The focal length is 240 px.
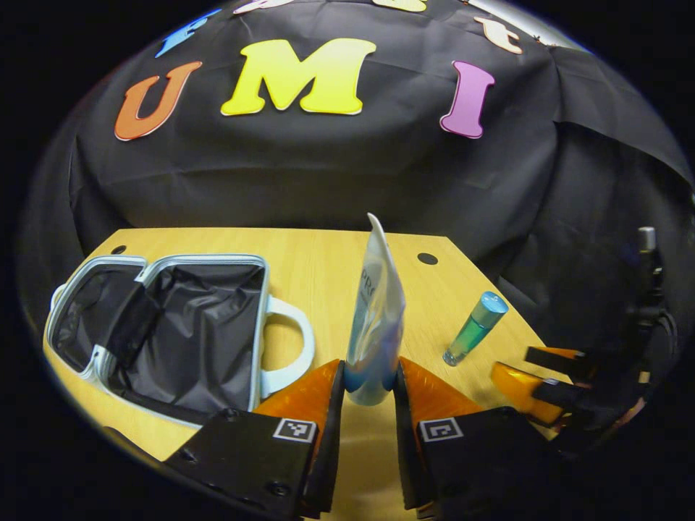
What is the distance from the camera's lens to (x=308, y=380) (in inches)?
4.23

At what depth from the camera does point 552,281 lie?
20.55 inches

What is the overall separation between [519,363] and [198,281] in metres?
0.556

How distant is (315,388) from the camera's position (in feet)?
0.323

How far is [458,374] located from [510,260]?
0.655 meters

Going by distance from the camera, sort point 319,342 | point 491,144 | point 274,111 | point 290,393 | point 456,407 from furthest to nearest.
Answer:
point 491,144 > point 274,111 > point 319,342 > point 290,393 > point 456,407

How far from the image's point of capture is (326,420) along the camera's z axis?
0.071m

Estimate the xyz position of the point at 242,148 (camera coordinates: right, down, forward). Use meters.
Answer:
(-0.259, -0.301, 0.451)

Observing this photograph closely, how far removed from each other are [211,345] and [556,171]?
0.995m

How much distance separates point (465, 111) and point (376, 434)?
29.59 inches

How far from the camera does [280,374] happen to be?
0.229 meters

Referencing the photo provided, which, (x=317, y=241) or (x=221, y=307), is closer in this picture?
(x=221, y=307)

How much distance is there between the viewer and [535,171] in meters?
0.494

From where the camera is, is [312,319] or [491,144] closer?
[312,319]

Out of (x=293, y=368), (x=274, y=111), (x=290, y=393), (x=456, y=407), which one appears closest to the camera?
(x=456, y=407)

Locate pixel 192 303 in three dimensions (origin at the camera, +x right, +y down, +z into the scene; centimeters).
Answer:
(-24.7, 7.5, 29.9)

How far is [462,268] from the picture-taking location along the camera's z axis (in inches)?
19.63

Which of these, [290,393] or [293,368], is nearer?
[290,393]

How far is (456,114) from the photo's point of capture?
1.399ft

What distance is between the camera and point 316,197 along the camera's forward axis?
0.555 meters

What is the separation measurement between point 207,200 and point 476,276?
0.714 meters

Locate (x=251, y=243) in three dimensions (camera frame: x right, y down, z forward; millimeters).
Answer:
(-229, -46, 514)

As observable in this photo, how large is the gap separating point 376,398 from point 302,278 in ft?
1.069
